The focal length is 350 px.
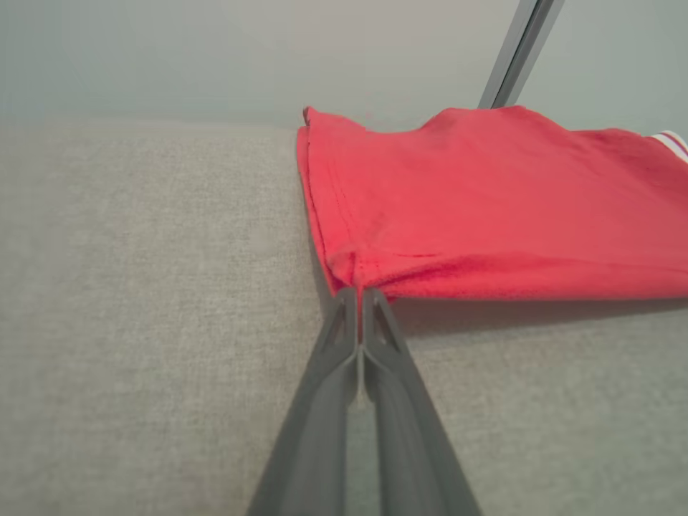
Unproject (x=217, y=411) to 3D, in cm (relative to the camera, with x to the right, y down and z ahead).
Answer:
(-3.9, 4.7, 10.8)

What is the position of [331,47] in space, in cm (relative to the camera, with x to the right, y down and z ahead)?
(-1.6, -28.6, 48.5)

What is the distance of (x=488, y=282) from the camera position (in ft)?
0.475

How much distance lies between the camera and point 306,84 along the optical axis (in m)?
0.513

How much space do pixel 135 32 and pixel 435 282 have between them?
503 mm

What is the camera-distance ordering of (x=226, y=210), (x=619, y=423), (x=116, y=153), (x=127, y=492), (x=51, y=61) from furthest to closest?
(x=51, y=61), (x=116, y=153), (x=226, y=210), (x=619, y=423), (x=127, y=492)

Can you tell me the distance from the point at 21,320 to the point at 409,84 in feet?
1.792

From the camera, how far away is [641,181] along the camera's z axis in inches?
10.95

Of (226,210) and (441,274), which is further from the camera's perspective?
(226,210)

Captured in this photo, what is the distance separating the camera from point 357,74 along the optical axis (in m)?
0.514

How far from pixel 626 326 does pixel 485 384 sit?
88 millimetres

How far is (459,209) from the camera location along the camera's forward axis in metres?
0.201

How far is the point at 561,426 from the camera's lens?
0.116m

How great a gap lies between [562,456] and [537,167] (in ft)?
0.725

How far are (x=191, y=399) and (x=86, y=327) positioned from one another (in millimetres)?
48

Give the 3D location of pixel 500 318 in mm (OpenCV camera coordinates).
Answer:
(69, 27, 149)

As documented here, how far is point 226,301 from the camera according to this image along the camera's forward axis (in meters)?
0.138

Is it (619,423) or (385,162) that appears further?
(385,162)

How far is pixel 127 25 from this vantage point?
0.432 metres

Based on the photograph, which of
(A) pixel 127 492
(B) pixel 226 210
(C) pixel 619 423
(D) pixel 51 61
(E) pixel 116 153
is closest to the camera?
(A) pixel 127 492

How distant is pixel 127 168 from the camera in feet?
0.658

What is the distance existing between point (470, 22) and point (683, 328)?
49.5cm

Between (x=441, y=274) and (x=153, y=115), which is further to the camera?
(x=153, y=115)
